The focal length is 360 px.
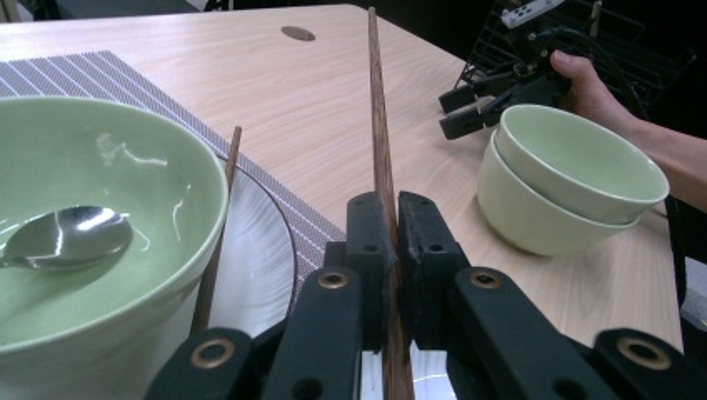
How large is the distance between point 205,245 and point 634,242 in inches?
15.98

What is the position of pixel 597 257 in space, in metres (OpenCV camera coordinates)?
(0.218, 0.052, 0.321)

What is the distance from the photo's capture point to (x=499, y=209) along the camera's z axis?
277 millimetres

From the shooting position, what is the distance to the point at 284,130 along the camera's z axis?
12.80 inches

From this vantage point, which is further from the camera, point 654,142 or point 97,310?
point 654,142

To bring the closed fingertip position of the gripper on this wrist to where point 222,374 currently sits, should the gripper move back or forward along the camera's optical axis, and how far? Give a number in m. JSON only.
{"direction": "back", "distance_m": 0.062}

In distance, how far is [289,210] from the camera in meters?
0.256

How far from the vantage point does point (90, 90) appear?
0.954 ft

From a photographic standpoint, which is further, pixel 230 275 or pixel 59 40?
pixel 59 40

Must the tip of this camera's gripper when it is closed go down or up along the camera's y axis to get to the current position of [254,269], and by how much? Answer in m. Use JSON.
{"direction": "down", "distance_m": 0.030}

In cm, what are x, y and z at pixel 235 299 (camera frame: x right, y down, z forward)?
(-6.1, 5.1, 18.7)

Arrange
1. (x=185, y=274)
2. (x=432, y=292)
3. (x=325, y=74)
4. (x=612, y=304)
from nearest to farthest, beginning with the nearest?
(x=432, y=292), (x=185, y=274), (x=612, y=304), (x=325, y=74)

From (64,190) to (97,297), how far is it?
0.182 ft

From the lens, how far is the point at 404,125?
0.397 meters

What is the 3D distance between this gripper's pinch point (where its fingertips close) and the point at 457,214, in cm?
21.0

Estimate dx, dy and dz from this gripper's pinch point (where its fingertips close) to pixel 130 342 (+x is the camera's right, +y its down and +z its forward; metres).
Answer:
(-0.088, 0.043, 0.013)

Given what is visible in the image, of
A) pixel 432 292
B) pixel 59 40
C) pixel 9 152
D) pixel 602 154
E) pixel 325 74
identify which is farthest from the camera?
pixel 325 74

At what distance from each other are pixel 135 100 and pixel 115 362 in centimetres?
22.1

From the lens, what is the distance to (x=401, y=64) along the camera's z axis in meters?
0.535

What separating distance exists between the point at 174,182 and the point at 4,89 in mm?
199

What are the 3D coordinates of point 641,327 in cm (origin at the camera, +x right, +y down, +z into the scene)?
(21.7, 9.6, 27.1)

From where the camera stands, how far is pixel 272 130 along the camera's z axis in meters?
0.320

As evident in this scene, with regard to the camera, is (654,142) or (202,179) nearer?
(202,179)

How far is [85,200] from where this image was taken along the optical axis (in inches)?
7.22

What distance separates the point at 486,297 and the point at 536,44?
0.350m

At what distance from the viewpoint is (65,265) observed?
15.4 cm

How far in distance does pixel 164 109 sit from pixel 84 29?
155 mm
